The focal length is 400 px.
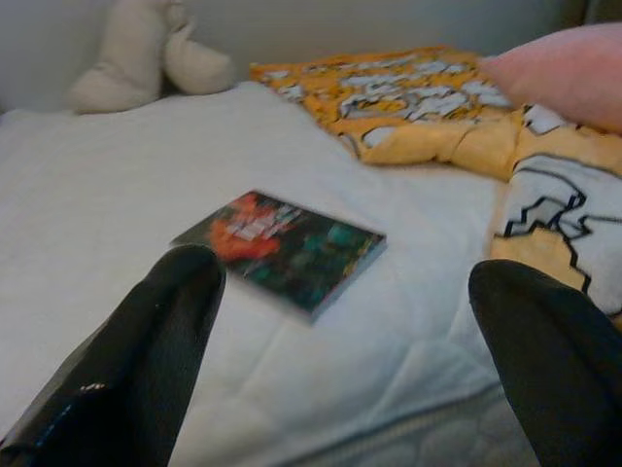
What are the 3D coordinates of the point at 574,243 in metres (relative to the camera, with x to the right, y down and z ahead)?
(0.270, 0.007, 0.411)

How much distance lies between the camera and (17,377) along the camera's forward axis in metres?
0.325

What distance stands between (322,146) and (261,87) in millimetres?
614

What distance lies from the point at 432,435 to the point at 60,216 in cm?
55.2

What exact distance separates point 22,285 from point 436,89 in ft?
3.061

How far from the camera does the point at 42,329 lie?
0.369 meters

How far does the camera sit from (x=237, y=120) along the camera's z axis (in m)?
0.916

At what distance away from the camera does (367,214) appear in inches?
19.59

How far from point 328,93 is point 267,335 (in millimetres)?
790

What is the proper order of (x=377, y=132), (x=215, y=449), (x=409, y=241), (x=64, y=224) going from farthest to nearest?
(x=377, y=132), (x=64, y=224), (x=409, y=241), (x=215, y=449)

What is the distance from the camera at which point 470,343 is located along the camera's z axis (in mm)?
371

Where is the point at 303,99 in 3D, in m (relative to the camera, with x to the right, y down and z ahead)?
(-0.028, -0.335, 0.975)

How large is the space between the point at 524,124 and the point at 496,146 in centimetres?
7.3

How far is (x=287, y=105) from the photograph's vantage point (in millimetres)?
1002

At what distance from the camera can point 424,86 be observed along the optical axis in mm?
1030

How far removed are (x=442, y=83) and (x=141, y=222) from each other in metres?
0.846

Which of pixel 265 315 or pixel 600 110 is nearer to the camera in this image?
pixel 265 315

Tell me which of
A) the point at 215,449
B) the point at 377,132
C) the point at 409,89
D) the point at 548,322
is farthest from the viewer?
the point at 409,89

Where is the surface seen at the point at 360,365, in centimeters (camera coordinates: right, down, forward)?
(3.9, 11.2, 34.6)

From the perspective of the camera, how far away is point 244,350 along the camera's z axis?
13.54 inches

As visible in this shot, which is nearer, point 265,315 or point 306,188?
point 265,315

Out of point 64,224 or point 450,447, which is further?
point 64,224

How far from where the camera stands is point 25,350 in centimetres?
34.8
